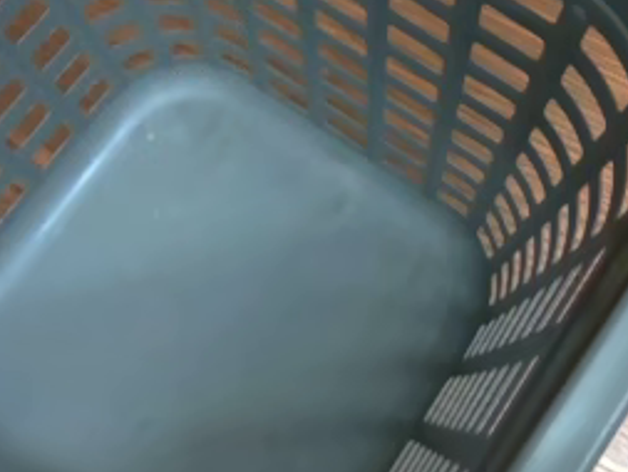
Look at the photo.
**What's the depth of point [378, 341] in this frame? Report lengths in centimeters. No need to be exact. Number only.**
42

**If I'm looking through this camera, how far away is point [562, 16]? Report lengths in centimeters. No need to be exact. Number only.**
23

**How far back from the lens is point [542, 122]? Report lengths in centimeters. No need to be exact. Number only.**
29

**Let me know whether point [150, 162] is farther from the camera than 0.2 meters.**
Yes.

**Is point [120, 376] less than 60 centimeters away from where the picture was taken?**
Yes.

